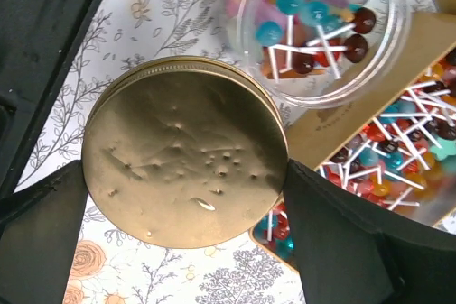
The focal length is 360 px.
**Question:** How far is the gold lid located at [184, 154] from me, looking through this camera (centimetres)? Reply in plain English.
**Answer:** The gold lid located at [184, 154] lies at roughly 13.3 centimetres from the camera.

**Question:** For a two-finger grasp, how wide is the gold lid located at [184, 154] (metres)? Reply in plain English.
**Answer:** From the image, the width of the gold lid located at [184, 154] is estimated at 0.076 metres.

